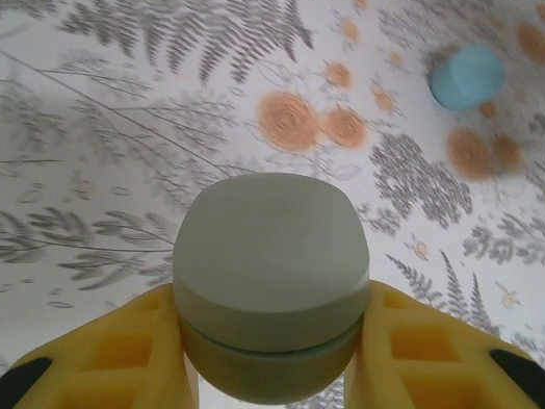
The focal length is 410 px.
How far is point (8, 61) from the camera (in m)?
0.202
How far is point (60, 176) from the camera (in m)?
0.193
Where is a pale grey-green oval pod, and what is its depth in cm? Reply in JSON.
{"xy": [270, 258], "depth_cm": 7.2}
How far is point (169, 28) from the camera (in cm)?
24.2
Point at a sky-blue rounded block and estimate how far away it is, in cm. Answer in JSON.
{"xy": [469, 78], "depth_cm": 29.1}
